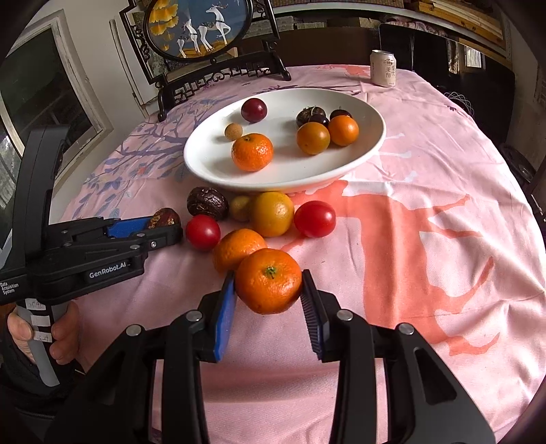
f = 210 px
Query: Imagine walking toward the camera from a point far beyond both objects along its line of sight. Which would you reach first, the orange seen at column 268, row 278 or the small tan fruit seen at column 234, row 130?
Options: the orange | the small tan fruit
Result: the small tan fruit
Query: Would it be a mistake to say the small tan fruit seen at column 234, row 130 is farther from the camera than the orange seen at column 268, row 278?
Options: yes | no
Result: no
